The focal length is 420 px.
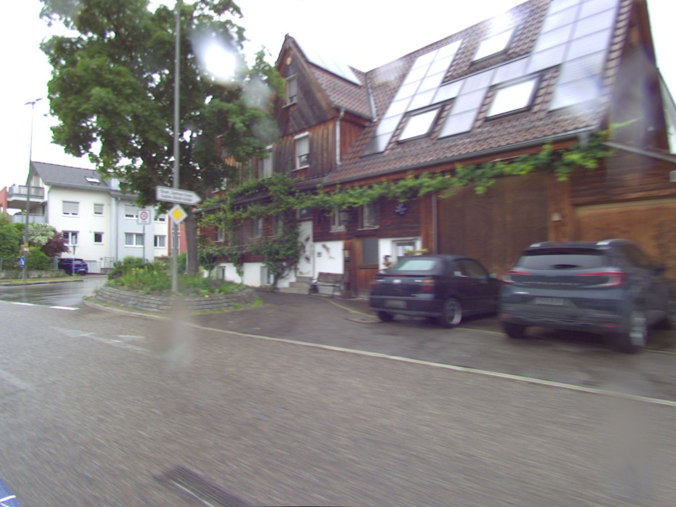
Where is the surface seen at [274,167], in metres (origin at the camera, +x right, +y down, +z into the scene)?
(-2.66, -3.47, 17.42)

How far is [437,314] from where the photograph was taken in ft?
25.3

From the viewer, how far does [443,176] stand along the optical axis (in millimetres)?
11780

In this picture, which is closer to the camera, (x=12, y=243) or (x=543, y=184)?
(x=543, y=184)

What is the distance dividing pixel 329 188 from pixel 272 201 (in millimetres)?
3480

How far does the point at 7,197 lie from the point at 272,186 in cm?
3592

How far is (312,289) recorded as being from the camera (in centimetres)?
1519

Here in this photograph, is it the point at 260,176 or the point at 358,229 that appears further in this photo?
the point at 260,176

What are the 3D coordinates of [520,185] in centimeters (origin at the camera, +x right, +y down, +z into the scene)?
(454, -165, 1089)

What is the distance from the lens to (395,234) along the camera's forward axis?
13.0 m

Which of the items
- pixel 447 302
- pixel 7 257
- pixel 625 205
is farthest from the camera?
pixel 7 257

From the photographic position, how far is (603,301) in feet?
19.2

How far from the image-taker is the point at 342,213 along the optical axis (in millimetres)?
13993

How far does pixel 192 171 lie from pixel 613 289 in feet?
39.6

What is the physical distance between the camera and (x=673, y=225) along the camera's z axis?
350 inches

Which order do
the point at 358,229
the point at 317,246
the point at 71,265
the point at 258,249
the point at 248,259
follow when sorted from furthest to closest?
the point at 71,265
the point at 248,259
the point at 258,249
the point at 317,246
the point at 358,229

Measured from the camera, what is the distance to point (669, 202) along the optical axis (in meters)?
8.94

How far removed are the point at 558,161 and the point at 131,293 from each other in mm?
11550

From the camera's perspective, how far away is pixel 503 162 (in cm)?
1089

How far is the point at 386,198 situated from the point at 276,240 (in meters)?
5.27

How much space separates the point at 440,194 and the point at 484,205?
1.32 metres

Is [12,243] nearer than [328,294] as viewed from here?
No

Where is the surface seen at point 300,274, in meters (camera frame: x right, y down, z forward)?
(-1.49, 0.79, 16.36)
